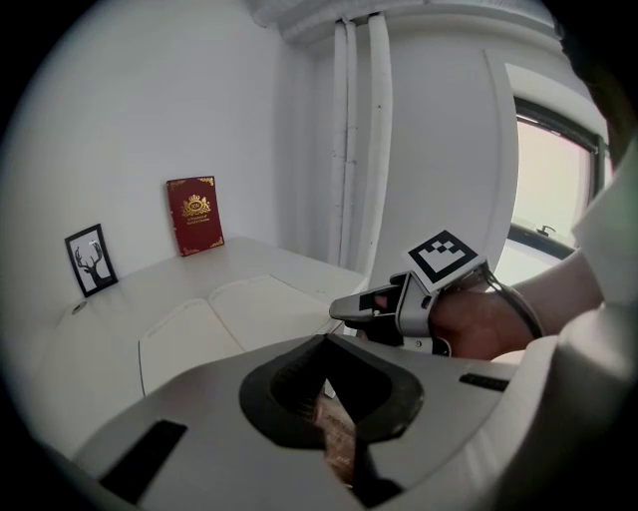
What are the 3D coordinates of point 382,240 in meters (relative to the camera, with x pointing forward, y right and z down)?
(0.829, 0.356, -0.094)

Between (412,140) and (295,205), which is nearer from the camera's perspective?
(412,140)

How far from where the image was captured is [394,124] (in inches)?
22.79

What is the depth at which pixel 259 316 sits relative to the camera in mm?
223

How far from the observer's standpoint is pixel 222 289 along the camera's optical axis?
0.286 m

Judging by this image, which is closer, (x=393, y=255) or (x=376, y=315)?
(x=376, y=315)

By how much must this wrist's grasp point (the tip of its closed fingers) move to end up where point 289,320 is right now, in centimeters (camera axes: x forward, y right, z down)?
(10.9, -5.6, 4.6)

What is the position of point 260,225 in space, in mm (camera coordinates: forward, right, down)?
(727, -305, -159)

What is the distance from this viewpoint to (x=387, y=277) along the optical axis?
0.882 metres

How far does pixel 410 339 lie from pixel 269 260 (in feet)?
1.265

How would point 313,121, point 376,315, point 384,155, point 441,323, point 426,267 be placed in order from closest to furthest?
point 441,323, point 426,267, point 376,315, point 384,155, point 313,121

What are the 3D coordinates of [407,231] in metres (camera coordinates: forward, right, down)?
(0.737, 0.464, -0.136)

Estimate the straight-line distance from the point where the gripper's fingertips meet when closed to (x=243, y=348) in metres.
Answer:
0.141

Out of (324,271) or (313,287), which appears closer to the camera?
(313,287)

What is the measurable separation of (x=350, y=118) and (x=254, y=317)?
2.589 feet

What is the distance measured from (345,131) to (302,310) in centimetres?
72.4

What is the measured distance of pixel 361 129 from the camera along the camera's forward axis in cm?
51.7

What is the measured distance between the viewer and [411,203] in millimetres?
681

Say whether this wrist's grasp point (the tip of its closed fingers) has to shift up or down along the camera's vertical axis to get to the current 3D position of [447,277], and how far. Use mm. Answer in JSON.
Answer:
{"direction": "up", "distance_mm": 36}

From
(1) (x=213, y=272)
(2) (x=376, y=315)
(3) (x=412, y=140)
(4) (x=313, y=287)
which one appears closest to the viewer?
(2) (x=376, y=315)

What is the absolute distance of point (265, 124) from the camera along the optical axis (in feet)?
1.863

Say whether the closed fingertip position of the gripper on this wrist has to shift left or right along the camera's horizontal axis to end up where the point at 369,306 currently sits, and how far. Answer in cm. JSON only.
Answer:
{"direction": "right", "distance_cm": 4.6}

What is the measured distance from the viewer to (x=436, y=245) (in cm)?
12.8

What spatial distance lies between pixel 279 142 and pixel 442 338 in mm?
928

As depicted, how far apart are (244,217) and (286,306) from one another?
1.856 feet

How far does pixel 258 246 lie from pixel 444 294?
1.799ft

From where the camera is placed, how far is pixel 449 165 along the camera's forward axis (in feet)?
1.712
